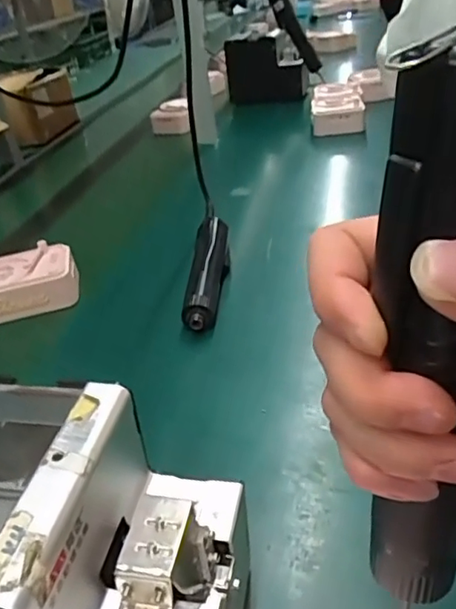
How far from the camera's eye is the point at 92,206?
4.351 feet

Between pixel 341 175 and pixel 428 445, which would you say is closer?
pixel 428 445

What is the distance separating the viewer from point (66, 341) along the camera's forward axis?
131.1 centimetres

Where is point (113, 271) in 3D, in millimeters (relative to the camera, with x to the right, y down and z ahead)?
(-265, -77, 1339)

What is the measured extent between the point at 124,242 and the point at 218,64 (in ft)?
2.327

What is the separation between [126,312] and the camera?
4.397ft

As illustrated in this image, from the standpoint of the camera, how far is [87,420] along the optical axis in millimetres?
272

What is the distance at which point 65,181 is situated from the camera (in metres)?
1.345

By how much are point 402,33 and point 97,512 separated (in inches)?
38.27

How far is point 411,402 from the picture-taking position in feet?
0.545

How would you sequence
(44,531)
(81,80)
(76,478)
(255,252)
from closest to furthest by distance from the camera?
(44,531)
(76,478)
(255,252)
(81,80)

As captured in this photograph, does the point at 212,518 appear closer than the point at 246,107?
Yes

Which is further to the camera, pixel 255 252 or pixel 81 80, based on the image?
pixel 81 80

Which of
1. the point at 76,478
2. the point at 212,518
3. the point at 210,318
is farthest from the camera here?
the point at 210,318

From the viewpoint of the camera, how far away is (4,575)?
204 millimetres

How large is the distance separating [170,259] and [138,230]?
10.0 cm

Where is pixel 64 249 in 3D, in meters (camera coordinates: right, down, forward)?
(-0.210, -0.070, 0.740)

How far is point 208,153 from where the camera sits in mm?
1099

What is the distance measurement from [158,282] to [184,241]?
0.376 ft

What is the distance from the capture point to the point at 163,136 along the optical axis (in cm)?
132.2

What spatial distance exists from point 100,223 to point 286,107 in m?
0.531

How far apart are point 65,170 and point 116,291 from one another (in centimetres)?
30.1

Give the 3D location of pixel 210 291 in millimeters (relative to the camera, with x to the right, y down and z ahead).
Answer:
(-18, -14, 596)
